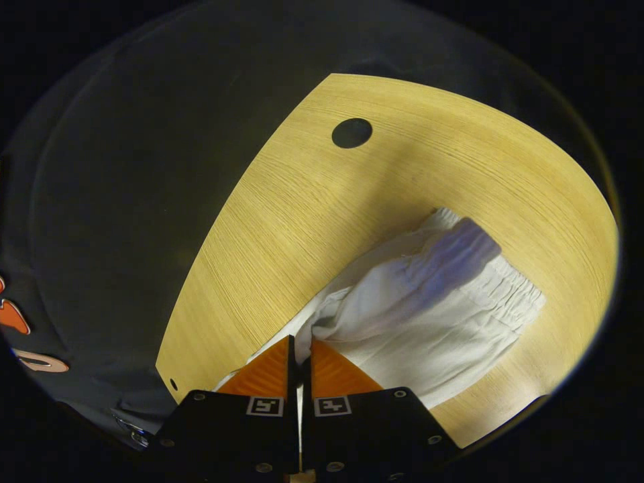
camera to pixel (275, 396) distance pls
Around 6.8 centimeters.
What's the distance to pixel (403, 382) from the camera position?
Around 14.3 centimeters.
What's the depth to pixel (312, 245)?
Around 23.3 centimeters.
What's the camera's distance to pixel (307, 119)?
Around 27.9 centimeters.
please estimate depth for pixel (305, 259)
Around 23.4 centimeters.
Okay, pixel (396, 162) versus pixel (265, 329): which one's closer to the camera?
Pixel (396, 162).
